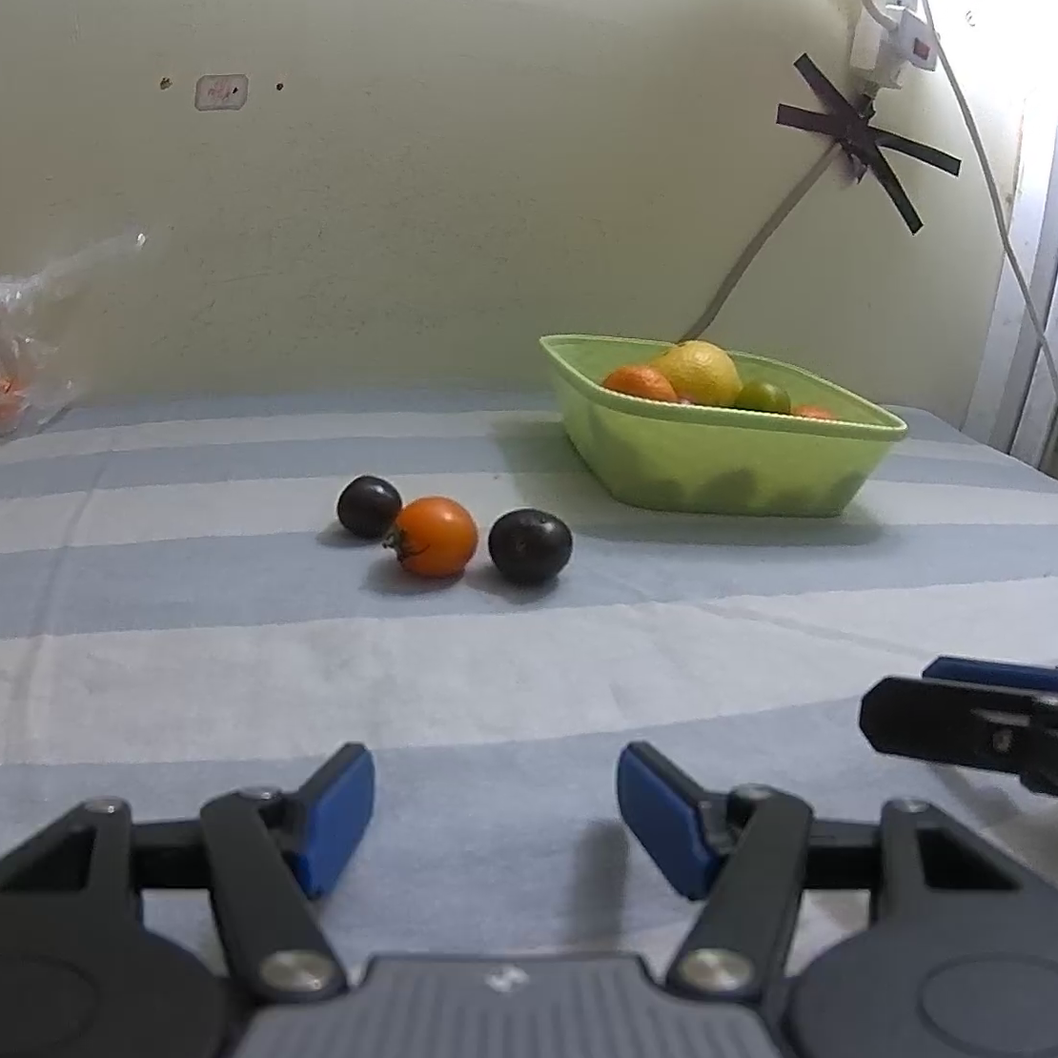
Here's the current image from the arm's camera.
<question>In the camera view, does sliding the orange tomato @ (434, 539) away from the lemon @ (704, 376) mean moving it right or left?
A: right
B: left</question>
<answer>B</answer>
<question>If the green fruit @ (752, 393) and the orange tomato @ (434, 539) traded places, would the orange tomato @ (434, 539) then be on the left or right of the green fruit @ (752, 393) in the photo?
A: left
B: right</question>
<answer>B</answer>
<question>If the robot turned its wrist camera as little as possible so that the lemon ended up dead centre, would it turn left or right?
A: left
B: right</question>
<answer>B</answer>
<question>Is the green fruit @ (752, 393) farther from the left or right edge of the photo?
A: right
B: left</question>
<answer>B</answer>
